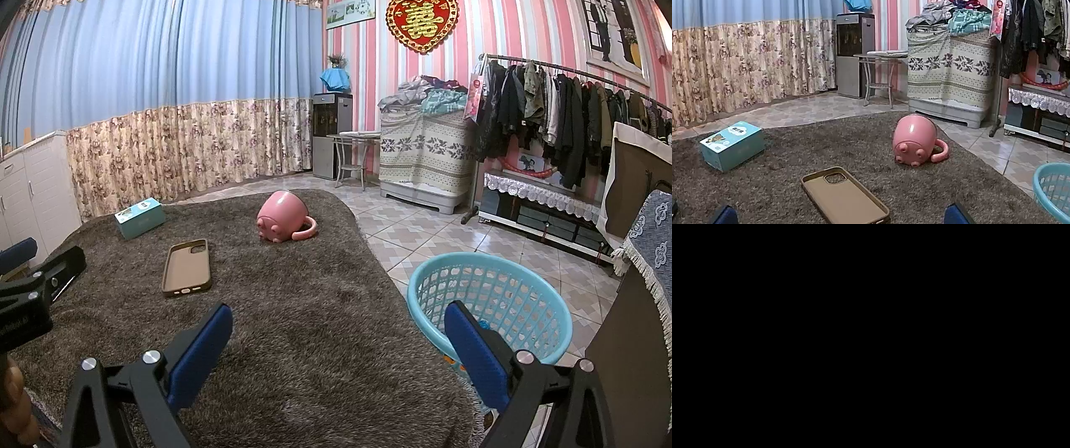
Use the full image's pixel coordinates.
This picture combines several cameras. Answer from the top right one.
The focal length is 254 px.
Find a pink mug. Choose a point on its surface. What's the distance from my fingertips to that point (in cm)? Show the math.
Where the fingertips would meet: pixel (839, 202), depth: about 13.1 cm
Pink mug: pixel (915, 142), depth: about 41.0 cm
Forward = object depth - fingertip depth = 41.0 - 13.1 = 27.9 cm
Right of the fingertips: about 12.7 cm
Down from the fingertips: about -2.5 cm
Total distance = sqrt(forward^2 + right^2 + down^2) = sqrt(27.9^2 + 12.7^2 + (-2.5)^2) = 30.8 cm
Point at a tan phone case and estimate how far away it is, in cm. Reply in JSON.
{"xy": [844, 201], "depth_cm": 34.5}
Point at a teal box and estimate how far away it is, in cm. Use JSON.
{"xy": [732, 145], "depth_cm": 42.2}
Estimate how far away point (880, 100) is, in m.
2.836
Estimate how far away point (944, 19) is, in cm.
185.7
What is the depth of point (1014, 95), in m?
1.689
